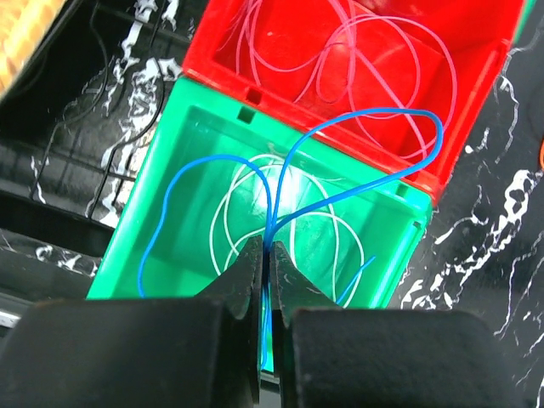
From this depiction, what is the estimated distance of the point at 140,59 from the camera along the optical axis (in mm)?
214

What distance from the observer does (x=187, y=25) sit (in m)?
0.216

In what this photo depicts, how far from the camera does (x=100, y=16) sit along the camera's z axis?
0.679ft

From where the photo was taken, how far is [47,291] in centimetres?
23.3

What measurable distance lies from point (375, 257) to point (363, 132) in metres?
0.091

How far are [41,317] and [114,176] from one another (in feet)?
0.609

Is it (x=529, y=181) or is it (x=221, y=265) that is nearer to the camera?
(x=221, y=265)

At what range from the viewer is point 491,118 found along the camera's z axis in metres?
0.261

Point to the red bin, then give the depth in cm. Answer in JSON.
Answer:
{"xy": [484, 93], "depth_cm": 21.5}

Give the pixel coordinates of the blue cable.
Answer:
[382,111]

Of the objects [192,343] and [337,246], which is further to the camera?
[337,246]

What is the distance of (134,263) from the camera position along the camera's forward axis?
17.4 cm

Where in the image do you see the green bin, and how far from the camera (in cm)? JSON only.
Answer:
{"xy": [160, 194], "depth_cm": 16.6}

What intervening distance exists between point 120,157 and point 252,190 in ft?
0.299

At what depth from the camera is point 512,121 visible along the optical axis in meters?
0.265

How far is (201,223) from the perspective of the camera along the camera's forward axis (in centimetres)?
23.3

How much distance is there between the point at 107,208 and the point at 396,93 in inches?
8.68

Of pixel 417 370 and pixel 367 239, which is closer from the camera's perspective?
pixel 417 370

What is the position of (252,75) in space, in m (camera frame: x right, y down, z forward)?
(-0.014, -0.088, 0.221)

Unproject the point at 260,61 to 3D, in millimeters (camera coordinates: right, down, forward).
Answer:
(-9, -98, 222)
